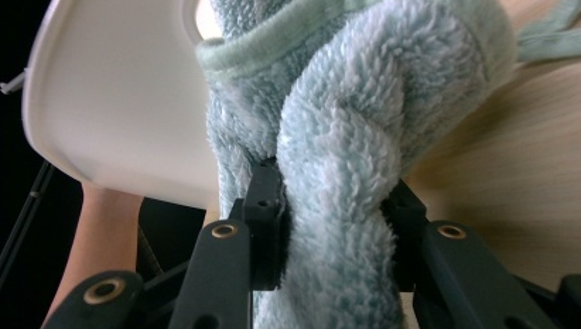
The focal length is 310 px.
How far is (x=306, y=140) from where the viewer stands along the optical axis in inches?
2.81

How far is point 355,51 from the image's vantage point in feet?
0.22

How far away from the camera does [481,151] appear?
117mm

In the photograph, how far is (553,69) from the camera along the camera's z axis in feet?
0.33

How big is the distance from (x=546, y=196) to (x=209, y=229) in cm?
10.0

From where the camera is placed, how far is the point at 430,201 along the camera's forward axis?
0.12 metres

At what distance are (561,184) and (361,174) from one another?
69mm

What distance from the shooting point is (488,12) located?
0.219 feet

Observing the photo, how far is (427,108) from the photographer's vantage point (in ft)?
0.25

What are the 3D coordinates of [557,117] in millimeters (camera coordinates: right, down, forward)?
(85, -15, 96)

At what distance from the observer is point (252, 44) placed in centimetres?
7.7

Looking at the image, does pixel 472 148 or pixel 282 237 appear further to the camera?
pixel 472 148

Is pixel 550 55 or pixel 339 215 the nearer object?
pixel 339 215

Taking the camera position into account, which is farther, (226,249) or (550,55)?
(550,55)

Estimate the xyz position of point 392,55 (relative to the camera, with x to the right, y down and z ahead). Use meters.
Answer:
(0.023, -0.024, 0.068)

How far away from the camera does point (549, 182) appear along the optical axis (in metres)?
0.09

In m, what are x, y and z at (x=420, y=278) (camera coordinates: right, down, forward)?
(0.031, 0.027, 0.072)

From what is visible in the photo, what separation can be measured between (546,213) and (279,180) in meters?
0.08

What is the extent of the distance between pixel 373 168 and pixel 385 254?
0.063 ft

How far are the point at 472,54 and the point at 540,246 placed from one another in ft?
0.21
